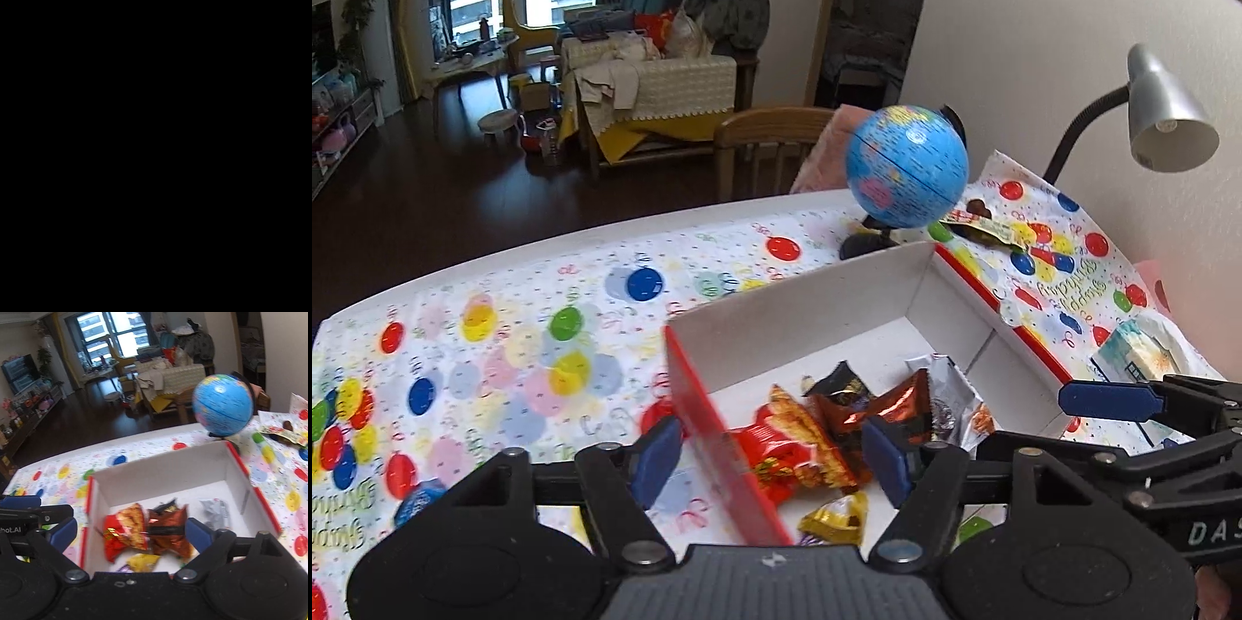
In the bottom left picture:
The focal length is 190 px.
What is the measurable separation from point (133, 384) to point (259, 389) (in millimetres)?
2512

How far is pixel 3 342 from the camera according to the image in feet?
7.32

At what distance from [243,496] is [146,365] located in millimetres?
2393

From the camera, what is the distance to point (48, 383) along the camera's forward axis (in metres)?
3.56

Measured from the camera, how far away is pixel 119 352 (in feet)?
13.66

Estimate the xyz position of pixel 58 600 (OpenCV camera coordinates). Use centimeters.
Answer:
(-2.6, 3.8, 3.8)

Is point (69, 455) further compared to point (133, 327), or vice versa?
point (133, 327)

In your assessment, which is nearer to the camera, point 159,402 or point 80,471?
point 80,471

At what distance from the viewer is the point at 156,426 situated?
2144 millimetres

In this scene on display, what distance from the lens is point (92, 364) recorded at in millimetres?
4148

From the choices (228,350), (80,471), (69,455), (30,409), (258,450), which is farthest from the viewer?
(30,409)

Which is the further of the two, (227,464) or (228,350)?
(228,350)

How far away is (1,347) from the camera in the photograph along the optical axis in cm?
219.9

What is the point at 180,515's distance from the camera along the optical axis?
287mm

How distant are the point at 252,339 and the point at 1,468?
18.956 ft

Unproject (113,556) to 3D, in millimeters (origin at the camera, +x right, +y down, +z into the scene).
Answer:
(-73, 167, 315)

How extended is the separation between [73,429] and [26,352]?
2609 millimetres

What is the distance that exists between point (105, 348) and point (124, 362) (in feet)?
2.44

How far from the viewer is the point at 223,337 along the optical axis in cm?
158.8

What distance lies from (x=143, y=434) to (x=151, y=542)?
0.41 meters

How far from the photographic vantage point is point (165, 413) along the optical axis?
218.5 centimetres

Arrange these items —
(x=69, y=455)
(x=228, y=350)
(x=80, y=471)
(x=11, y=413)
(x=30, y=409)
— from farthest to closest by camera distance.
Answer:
(x=30, y=409), (x=11, y=413), (x=228, y=350), (x=69, y=455), (x=80, y=471)

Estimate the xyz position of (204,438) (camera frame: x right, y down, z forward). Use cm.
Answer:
(15.4, -8.4, 55.6)
